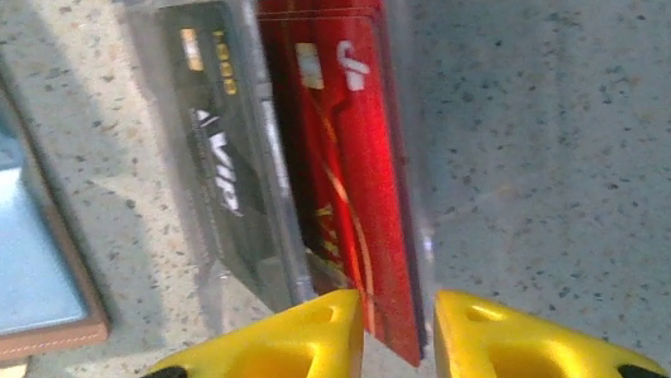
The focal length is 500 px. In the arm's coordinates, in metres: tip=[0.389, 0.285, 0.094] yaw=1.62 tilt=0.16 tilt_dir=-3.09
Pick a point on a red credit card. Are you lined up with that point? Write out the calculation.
Red credit card: at (351, 176)
Spot straight below the gripper: (397, 261)
Offset right in the image ~ -0.011 m
Offset up in the image ~ 0.016 m
Image right, in the arm's axes = (cos(yaw), sin(yaw)) = (cos(1.62), sin(1.62)) = (-0.049, 0.999)
Image up, in the arm's axes = (-sin(yaw), cos(yaw)) = (-0.999, -0.049)
Move = offset right * image right + offset up * image up = -0.011 * (-0.049, 0.999) + 0.016 * (-0.999, -0.049) = (-0.015, -0.012) m
Target = tip + move = (0.389, 0.285) + (-0.015, -0.012) = (0.374, 0.273) m
Distance to move = sqrt((-0.015)**2 + (-0.012)**2) = 0.019 m
Lined up (within 0.02 m)? 0.019 < 0.02, so yes
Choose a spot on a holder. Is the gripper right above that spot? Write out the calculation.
Holder: at (37, 264)
Spot straight below the gripper: (397, 261)
Offset right in the image ~ -0.129 m
Offset up in the image ~ -0.036 m
Image right, in the arm's axes = (cos(yaw), sin(yaw)) = (cos(1.62), sin(1.62)) = (-0.049, 0.999)
Image up, in the arm's axes = (-sin(yaw), cos(yaw)) = (-0.999, -0.049)
Move = offset right * image right + offset up * image up = -0.129 * (-0.049, 0.999) + (-0.036) * (-0.999, -0.049) = (0.042, -0.127) m
Target = tip + move = (0.389, 0.285) + (0.042, -0.127) = (0.431, 0.158) m
Distance to move = sqrt(0.042**2 + (-0.127)**2) = 0.134 m
Lined up (within 0.02 m)? 0.134 >= 0.02, so no
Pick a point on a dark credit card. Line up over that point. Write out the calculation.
Dark credit card: at (225, 163)
Spot straight below the gripper: (397, 261)
Offset right in the image ~ -0.047 m
Offset up in the image ~ 0.012 m
Image right, in the arm's axes = (cos(yaw), sin(yaw)) = (cos(1.62), sin(1.62)) = (-0.049, 0.999)
Image up, in the arm's axes = (-sin(yaw), cos(yaw)) = (-0.999, -0.049)
Move = offset right * image right + offset up * image up = -0.047 * (-0.049, 0.999) + 0.012 * (-0.999, -0.049) = (-0.010, -0.048) m
Target = tip + move = (0.389, 0.285) + (-0.010, -0.048) = (0.379, 0.237) m
Distance to move = sqrt((-0.010)**2 + (-0.048)**2) = 0.049 m
Lined up to begin with (within 0.02 m)? 0.049 >= 0.02, so no
